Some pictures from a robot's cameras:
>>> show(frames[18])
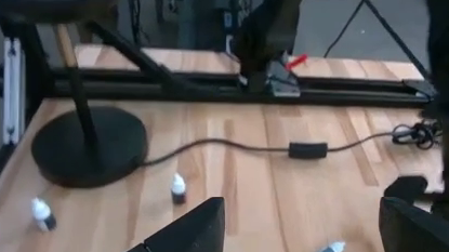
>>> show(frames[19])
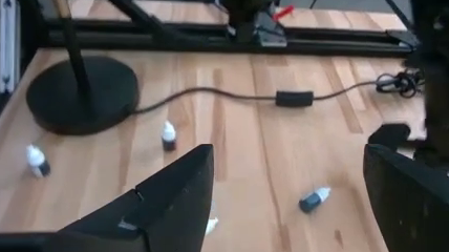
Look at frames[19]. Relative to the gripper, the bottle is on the left.
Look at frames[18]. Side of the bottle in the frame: left.
